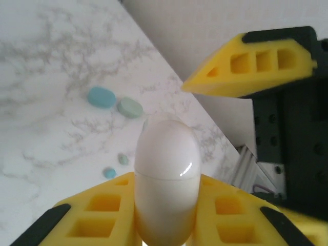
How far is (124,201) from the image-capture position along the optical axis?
0.205 ft

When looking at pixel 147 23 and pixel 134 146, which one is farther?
pixel 147 23

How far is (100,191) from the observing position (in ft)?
0.227

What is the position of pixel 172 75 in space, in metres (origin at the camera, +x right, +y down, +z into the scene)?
(0.032, -0.158, 0.674)

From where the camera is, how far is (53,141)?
0.355m

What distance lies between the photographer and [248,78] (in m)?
0.099

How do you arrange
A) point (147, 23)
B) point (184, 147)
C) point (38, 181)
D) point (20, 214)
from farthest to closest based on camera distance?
point (147, 23), point (38, 181), point (20, 214), point (184, 147)

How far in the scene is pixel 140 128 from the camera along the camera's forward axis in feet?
1.597

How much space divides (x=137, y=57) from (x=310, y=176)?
565 mm

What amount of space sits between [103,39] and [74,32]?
0.255 feet

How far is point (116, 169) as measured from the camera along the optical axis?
0.403 meters

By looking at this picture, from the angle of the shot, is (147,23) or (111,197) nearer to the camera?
(111,197)

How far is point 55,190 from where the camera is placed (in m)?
0.322

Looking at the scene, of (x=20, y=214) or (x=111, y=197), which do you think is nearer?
(x=111, y=197)

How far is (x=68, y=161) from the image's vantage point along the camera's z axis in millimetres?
354

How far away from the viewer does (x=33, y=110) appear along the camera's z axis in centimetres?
35.9

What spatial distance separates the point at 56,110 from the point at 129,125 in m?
0.158

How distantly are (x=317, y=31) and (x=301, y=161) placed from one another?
1.797 feet

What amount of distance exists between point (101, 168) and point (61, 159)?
0.073m

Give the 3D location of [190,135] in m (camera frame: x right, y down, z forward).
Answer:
(0.009, 0.004, 0.065)

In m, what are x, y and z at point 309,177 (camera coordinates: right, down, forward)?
(0.090, 0.034, 0.122)

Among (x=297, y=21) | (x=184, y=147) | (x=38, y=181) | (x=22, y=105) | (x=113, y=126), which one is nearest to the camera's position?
(x=184, y=147)

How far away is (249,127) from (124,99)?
0.470m
